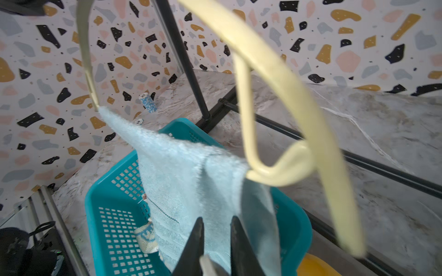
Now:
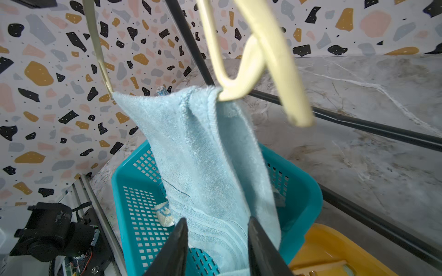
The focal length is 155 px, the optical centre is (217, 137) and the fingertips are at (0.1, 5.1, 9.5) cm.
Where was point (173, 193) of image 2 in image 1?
[159, 217]
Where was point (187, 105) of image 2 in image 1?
[202, 168]
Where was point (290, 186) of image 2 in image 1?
[280, 215]
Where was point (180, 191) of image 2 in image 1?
[168, 216]
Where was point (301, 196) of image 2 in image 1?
[292, 227]
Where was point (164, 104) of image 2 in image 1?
[170, 152]
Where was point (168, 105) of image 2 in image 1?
[177, 156]
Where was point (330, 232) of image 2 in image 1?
[314, 260]
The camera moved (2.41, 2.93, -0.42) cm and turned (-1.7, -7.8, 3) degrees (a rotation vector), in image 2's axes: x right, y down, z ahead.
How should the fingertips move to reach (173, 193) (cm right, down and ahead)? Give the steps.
In image 1: (159, 217)
Lens distortion: small
Corrected for the turn = (159, 217) rotated by (1.7, 7.8, -3) degrees = (187, 211)
Shift in y = 211 − 193 = 18 px
Pixels from centre = 211 − 137 = 74 px
Depth = (focal length × move down − pixels from centre × move ahead) ÷ shift = (155 × 2.93 − 74 × (-0.42)) ÷ 18 = (454.15 − (-31.08)) ÷ 18 = 485.23 ÷ 18 = 27.0 cm
Right of the camera ≈ -7.7 cm
Down from the camera ≈ 9.2 cm
Offset = (right, down, depth) − fingertips = (-7.7, 9.2, 27.0) − (0.1, 5.1, 9.5) = (-7.8, 4.1, 17.5) cm
Is that point where the fingertips would close? no
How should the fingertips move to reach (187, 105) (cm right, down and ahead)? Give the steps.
In image 1: (202, 168)
Lens distortion: small, but non-square pixels can throw off triangulation
Depth by eye ≈ 10.6 cm
Right of the camera ≈ -2.1 cm
Down from the camera ≈ -2.0 cm
Offset = (right, down, depth) − fingertips = (-2.1, -2.0, 10.6) − (0.1, 5.1, 9.5) = (-2.2, -7.1, 1.1) cm
Is that point where the fingertips would close? no
